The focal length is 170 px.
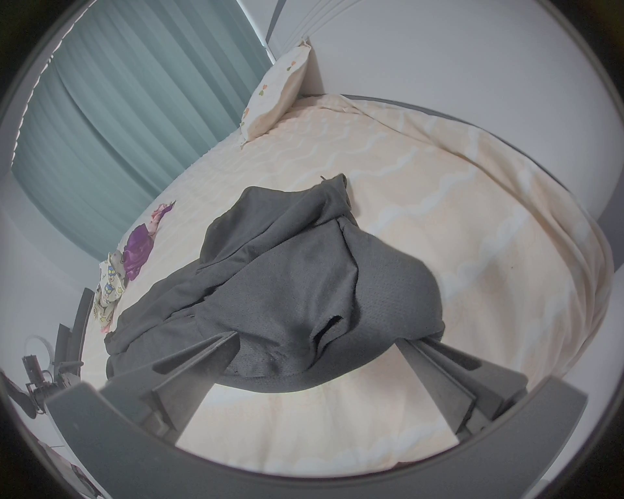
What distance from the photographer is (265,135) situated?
498 millimetres

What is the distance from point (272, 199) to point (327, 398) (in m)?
0.214

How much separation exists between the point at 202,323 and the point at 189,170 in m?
1.116

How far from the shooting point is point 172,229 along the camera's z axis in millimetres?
390

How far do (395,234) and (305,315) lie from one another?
3.93 inches

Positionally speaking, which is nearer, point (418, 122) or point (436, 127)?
point (436, 127)

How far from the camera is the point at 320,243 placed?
13.9cm

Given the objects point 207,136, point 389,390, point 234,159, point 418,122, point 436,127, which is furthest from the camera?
point 207,136

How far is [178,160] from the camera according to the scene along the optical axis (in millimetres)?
1159

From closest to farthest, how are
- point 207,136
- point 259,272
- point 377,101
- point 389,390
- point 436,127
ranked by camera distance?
point 389,390
point 259,272
point 436,127
point 377,101
point 207,136

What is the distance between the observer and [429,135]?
0.618ft

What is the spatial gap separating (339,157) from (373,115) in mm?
168

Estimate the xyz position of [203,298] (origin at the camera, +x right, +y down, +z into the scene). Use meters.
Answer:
(-0.122, 0.054, 0.166)

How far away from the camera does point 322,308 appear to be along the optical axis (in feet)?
0.366

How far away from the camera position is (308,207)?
0.146m

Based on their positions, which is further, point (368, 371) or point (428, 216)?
point (428, 216)

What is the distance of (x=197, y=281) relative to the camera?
172mm

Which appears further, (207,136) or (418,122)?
(207,136)

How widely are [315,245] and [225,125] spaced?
163.1cm

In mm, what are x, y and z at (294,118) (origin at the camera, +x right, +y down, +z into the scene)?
(-59, -449, 485)

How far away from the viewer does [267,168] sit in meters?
0.322

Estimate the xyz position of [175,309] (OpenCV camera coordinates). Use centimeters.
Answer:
(-17.5, 7.6, 17.2)

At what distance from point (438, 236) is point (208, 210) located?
40.9cm
